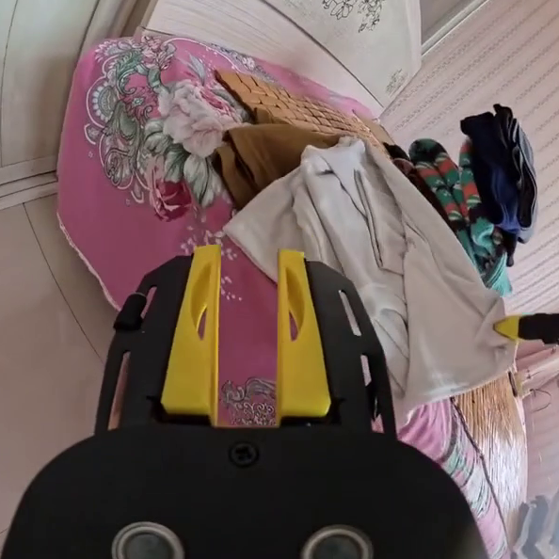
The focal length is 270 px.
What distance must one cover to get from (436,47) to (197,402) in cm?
244.4

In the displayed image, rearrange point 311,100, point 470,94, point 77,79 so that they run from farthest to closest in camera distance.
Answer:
point 470,94, point 311,100, point 77,79

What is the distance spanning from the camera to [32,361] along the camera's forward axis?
429 millimetres

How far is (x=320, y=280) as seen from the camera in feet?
0.333

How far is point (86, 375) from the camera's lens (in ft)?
1.667

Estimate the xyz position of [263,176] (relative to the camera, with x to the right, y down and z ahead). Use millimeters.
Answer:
(-15, -102, 251)

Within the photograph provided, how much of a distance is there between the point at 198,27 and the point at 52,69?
357mm

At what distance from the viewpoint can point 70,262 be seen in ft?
1.905

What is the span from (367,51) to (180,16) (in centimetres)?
85.1

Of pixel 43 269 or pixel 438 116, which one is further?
pixel 438 116

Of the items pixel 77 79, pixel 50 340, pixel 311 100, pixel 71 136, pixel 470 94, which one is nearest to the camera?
pixel 77 79

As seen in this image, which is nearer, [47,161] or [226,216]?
[226,216]

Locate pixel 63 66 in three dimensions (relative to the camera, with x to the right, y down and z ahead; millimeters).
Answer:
(-471, -456, 331)

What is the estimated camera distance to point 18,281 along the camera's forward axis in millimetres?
462

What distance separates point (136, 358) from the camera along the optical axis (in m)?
0.069

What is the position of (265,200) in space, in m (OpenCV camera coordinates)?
(-0.013, -0.074, 0.245)

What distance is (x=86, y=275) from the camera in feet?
1.973

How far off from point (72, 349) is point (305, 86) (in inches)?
37.14

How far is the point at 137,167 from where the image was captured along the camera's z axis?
0.905 feet

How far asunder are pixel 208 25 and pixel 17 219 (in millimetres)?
699

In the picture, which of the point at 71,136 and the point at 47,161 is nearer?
the point at 71,136

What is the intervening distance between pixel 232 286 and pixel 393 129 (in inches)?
86.32

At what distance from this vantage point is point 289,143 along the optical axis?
0.928 ft
